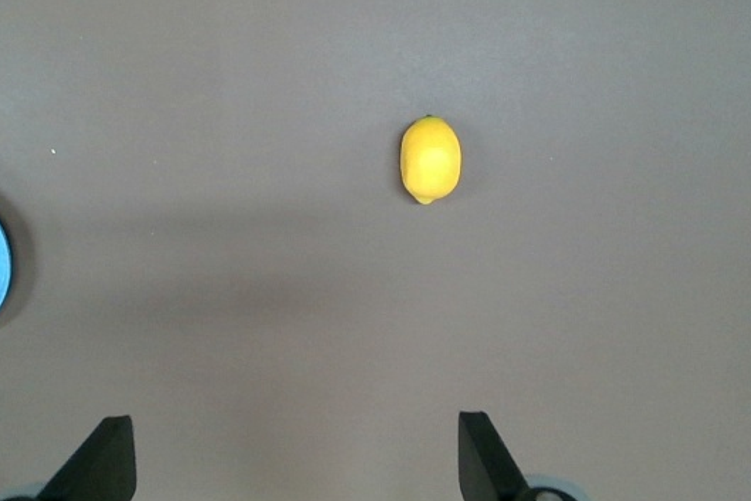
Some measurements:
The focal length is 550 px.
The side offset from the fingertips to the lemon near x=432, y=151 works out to 11.3 centimetres to the right.
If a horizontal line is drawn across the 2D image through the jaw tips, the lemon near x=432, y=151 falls above it.
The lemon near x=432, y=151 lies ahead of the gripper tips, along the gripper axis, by 39.4 centimetres.
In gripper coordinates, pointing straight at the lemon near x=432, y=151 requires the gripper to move up.
